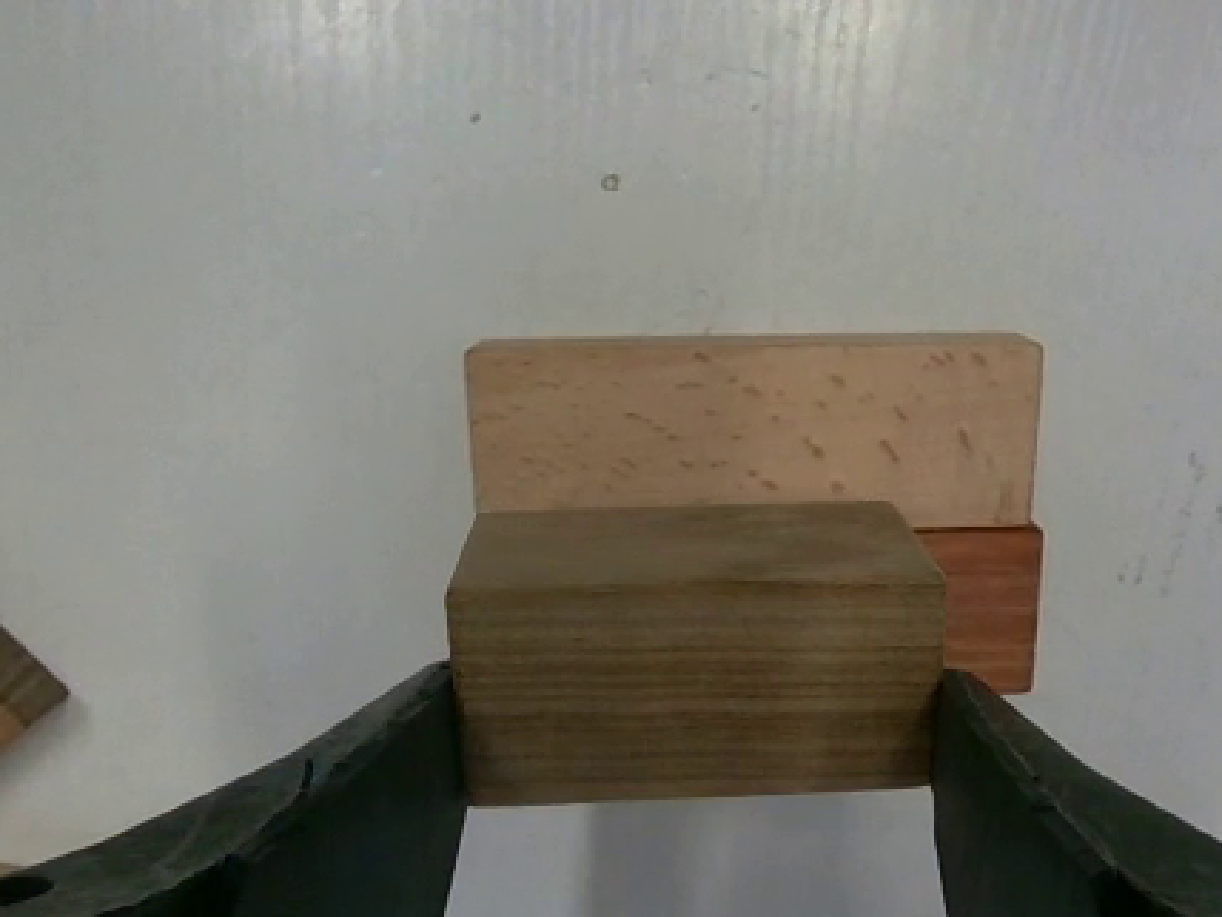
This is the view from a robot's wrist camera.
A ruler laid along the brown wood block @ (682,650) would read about 2 inches.
